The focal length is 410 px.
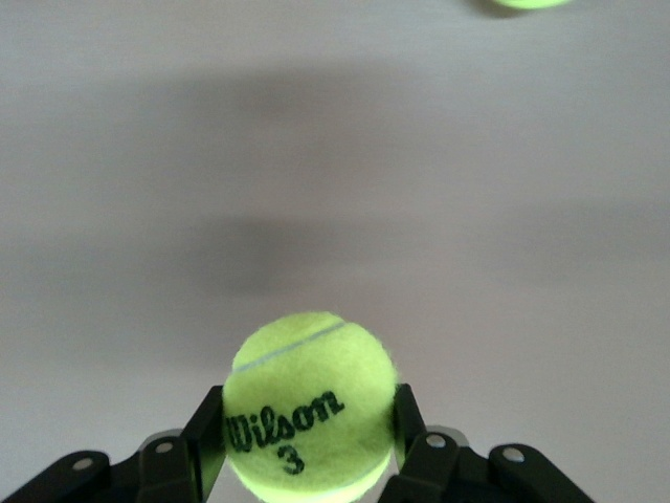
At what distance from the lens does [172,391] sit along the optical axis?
0.41 m

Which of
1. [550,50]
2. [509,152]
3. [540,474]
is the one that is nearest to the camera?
[540,474]

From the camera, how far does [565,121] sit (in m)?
0.27

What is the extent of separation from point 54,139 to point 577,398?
19.86 inches

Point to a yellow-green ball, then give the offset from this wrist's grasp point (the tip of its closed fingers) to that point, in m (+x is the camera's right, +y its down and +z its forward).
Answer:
(312,403), offset (0.003, -0.012, -0.035)

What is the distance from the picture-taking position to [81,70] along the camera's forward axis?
0.917 feet

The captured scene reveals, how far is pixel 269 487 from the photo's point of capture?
13.1 cm

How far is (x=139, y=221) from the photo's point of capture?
1.083 feet

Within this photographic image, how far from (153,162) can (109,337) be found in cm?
18.9

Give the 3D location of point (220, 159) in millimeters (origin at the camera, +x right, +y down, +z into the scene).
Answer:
(-88, -70, 302)

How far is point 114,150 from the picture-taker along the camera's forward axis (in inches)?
11.96

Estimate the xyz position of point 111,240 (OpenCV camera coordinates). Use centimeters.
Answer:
(-19.1, -1.1, 34.0)

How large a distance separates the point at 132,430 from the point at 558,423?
17.67 inches

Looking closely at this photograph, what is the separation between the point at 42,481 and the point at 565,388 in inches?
16.14

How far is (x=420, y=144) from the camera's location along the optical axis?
28.7 cm

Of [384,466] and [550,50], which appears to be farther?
[550,50]

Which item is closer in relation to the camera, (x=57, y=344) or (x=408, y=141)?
(x=408, y=141)

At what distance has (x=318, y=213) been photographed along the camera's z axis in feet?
1.04
